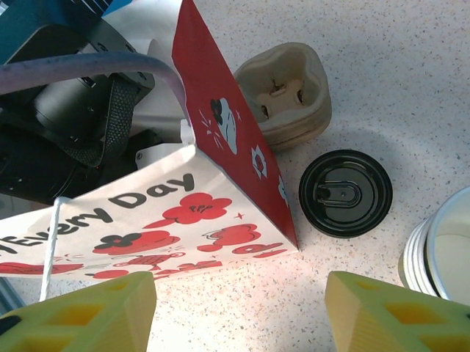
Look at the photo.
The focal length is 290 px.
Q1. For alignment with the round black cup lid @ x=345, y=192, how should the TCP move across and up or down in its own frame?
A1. right 4.5 inches; down 3.0 inches

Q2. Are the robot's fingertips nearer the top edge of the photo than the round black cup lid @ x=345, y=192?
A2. no

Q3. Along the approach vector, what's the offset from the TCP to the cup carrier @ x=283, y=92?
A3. 11.8 inches

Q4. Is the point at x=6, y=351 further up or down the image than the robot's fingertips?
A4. down

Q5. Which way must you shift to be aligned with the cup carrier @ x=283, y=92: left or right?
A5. right

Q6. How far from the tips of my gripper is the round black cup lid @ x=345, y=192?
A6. 9.6 inches

